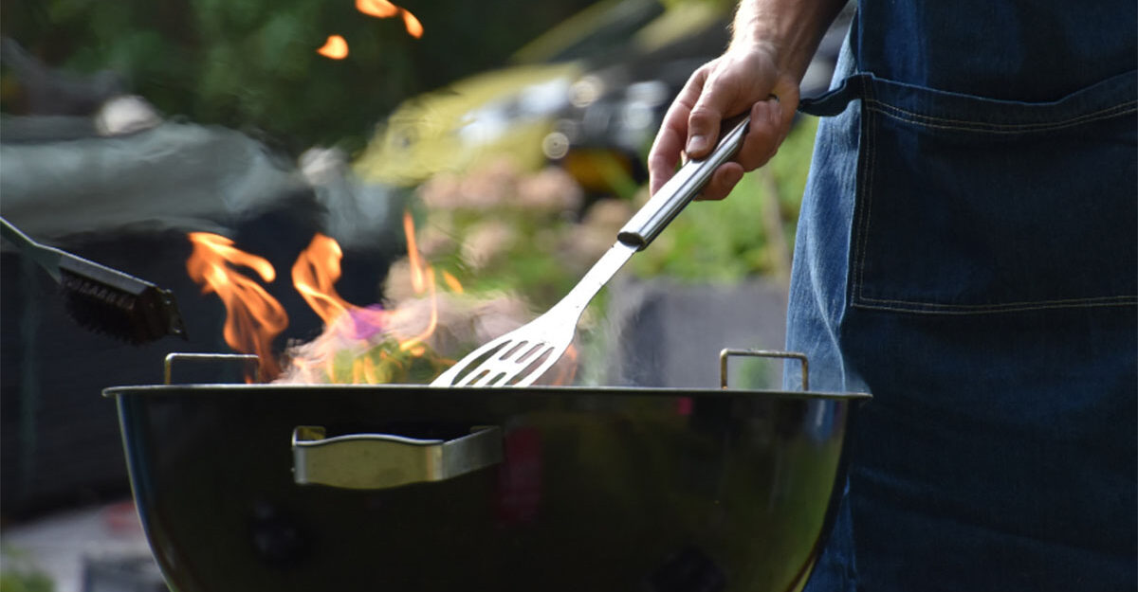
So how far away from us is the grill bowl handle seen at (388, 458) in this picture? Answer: ~1.16 m
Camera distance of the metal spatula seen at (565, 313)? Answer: ~1.38 m
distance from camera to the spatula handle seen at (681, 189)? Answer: ~1.42 m
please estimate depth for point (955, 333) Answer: ~1.48 m
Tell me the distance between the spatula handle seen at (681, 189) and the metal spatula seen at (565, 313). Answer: ~0.14 m
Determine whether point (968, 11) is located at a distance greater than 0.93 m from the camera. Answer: yep
